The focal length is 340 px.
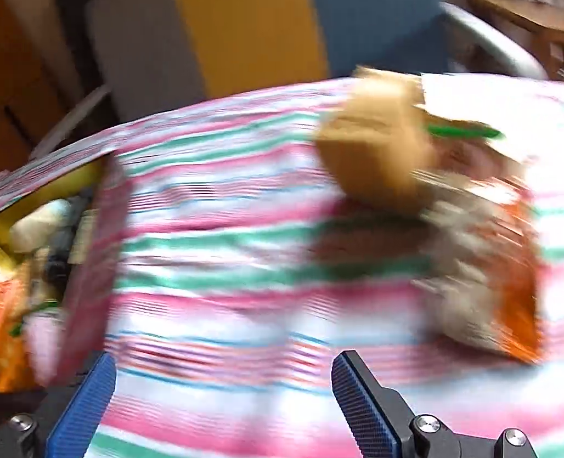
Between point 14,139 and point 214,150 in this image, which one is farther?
point 14,139

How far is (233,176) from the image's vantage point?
1.089ft

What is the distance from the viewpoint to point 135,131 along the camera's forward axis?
0.488m

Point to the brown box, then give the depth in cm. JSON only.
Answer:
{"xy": [377, 152], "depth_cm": 20.1}

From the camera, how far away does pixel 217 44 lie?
887mm

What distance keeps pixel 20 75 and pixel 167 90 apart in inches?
32.05

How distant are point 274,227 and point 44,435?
0.225 metres

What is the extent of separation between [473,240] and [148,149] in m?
0.403

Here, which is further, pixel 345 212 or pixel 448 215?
pixel 345 212

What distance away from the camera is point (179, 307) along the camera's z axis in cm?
22.8

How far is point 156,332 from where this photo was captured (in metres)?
0.212

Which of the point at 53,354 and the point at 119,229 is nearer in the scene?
the point at 53,354

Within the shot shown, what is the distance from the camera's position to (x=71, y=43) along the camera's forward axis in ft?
3.233

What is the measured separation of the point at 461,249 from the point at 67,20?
4.706 ft

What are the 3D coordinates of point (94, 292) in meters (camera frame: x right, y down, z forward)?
(-0.134, 0.044, 0.214)

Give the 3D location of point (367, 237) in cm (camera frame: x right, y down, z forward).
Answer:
(6.2, 0.5, 23.8)

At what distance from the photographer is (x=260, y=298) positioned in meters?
0.220

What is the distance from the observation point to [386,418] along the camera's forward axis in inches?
2.97
